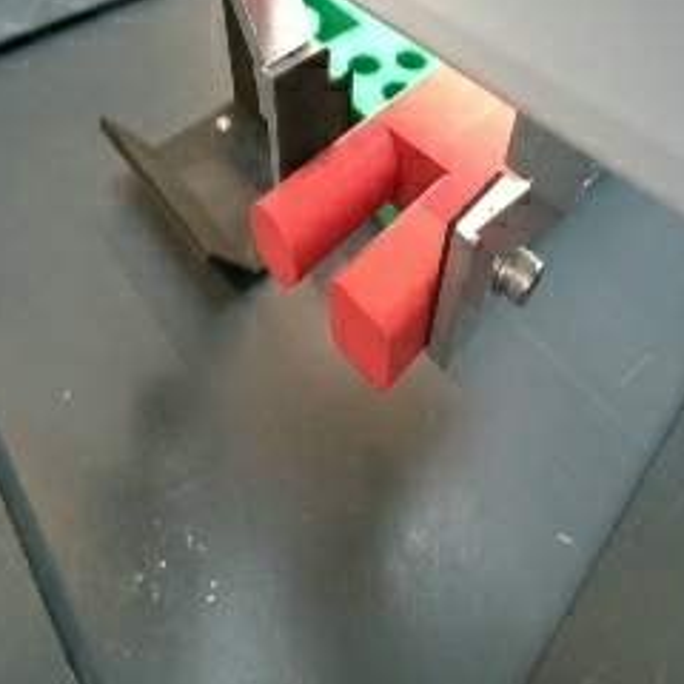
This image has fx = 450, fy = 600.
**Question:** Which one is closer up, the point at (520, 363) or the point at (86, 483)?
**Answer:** The point at (86, 483)

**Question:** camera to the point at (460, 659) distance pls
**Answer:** 18.5 centimetres

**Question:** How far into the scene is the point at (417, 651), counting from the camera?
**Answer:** 18.6 centimetres

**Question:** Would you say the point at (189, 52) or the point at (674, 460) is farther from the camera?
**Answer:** The point at (189, 52)

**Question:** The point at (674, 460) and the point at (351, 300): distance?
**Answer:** 18.5 centimetres

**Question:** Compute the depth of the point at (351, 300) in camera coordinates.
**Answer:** 13.2 centimetres

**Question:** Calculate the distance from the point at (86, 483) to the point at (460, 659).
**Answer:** 18.0 centimetres

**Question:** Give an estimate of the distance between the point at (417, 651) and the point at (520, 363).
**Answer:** 13.1 centimetres

